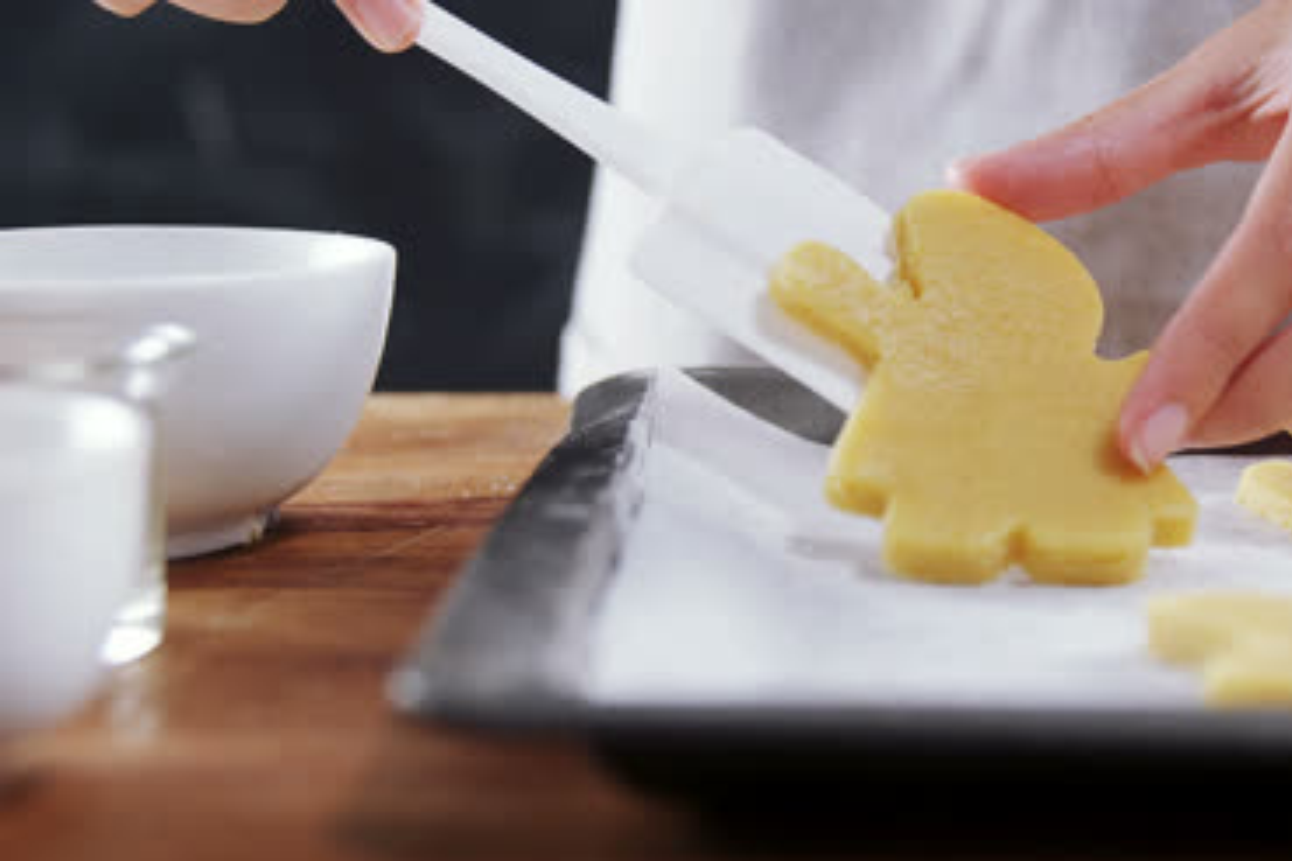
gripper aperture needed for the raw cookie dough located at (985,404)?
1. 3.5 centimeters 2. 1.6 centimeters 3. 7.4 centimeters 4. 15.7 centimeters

3.

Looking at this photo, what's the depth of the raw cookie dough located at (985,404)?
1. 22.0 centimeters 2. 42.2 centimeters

2.

